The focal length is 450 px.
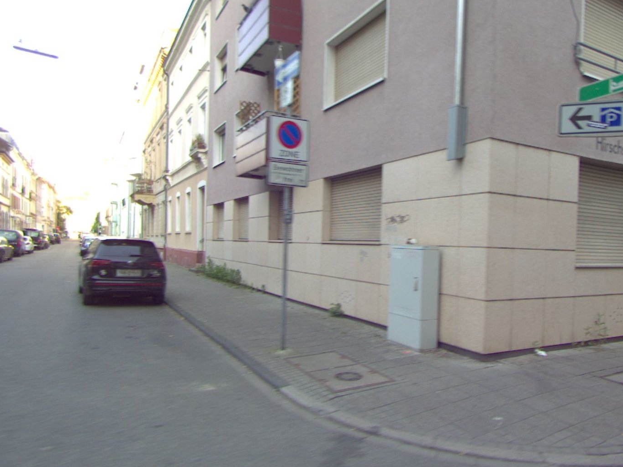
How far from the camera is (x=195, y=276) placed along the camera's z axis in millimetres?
16431

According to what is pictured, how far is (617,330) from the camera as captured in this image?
6.95 meters

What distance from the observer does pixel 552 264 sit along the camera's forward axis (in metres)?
6.17

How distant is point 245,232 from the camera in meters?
14.8

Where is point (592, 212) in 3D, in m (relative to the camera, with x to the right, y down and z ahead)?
(4.55, -0.32, 6.98)

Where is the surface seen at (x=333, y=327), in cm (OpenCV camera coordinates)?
(39, 156, 774)

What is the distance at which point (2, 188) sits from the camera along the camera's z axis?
51973 millimetres

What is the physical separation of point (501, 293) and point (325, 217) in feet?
15.3

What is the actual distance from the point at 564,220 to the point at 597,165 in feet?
4.88

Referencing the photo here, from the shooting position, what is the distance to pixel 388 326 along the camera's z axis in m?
6.64

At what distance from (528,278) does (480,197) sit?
4.49ft

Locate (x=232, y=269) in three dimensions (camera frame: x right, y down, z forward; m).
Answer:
(-2.60, 1.14, 15.06)

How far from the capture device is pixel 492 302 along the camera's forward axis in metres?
5.66

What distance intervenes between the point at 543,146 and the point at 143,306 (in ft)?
28.6

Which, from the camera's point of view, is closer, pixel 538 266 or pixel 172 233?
pixel 538 266

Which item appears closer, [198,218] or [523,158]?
[523,158]

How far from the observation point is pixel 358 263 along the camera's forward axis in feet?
27.0

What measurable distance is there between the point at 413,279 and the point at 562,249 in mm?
2287

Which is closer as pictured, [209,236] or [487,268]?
[487,268]

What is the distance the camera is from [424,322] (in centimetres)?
623

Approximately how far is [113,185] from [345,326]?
75.1m

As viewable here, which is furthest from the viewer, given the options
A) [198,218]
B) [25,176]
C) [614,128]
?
[25,176]

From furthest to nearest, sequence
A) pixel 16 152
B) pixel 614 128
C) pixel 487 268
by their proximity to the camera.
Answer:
pixel 16 152
pixel 487 268
pixel 614 128
